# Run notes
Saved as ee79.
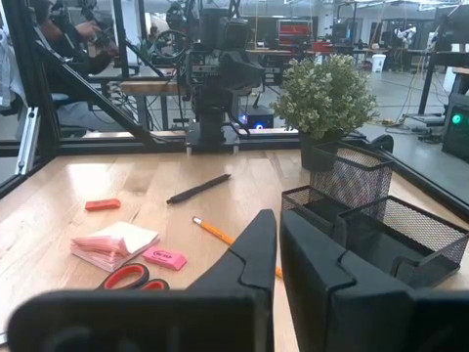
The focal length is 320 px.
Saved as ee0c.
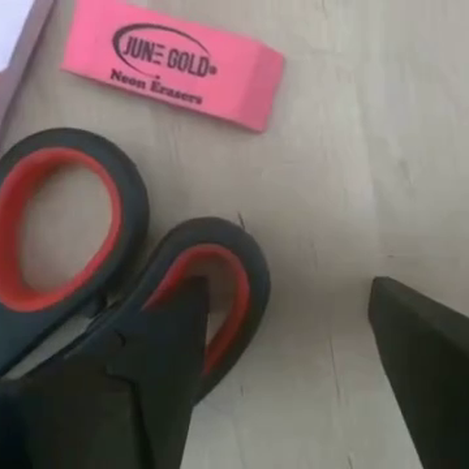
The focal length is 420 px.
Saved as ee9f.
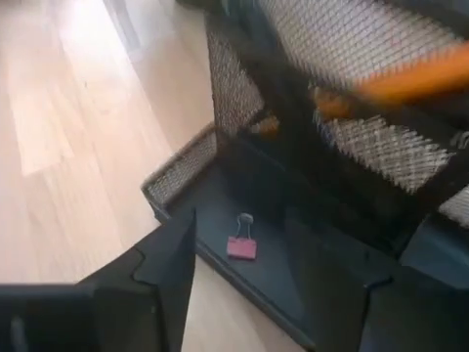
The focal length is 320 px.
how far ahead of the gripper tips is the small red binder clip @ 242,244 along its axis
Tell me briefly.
About 48 mm.

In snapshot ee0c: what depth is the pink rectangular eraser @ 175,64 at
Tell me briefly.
About 85 mm from the camera.

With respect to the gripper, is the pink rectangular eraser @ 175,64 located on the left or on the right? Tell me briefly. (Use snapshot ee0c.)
Easy: left.

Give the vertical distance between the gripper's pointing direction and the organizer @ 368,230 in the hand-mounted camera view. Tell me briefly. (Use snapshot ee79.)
Nudge it 156 mm down.

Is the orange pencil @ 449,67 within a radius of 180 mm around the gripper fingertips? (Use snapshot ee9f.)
Yep

